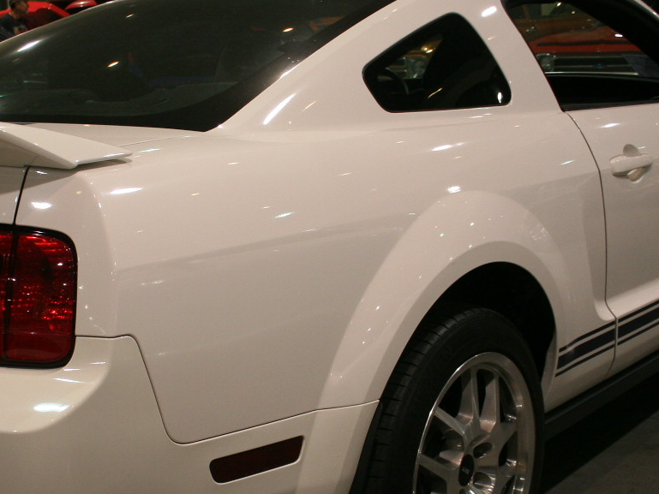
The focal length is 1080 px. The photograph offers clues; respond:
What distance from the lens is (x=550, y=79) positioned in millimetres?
3603

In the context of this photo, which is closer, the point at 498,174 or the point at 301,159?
the point at 301,159

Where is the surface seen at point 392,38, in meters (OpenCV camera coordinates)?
(0.12, -0.42, 2.19)

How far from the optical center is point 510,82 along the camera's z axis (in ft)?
8.05

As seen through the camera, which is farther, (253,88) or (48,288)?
(253,88)

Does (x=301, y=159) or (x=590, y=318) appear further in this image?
(x=590, y=318)

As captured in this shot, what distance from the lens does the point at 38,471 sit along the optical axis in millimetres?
1471

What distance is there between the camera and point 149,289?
154 centimetres

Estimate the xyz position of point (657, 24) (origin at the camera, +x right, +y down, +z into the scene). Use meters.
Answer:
(0.91, -0.62, 3.12)

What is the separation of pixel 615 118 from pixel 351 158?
1.04 meters

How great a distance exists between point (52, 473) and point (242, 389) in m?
0.33

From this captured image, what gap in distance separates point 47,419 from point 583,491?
1706 millimetres

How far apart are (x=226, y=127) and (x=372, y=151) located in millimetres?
280

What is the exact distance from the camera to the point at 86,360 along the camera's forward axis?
1.51 metres

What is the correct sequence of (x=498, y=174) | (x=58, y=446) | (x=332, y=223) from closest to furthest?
(x=58, y=446), (x=332, y=223), (x=498, y=174)

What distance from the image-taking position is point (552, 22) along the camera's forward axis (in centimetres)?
927

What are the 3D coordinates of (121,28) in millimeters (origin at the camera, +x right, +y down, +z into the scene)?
(-488, -511, 2513)

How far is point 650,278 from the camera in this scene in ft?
9.23

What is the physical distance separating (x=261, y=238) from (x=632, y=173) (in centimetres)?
127

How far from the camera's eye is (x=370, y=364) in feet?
6.03

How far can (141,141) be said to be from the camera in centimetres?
178

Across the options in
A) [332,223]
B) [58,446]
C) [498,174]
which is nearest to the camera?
[58,446]

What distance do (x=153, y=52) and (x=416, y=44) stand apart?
57 cm
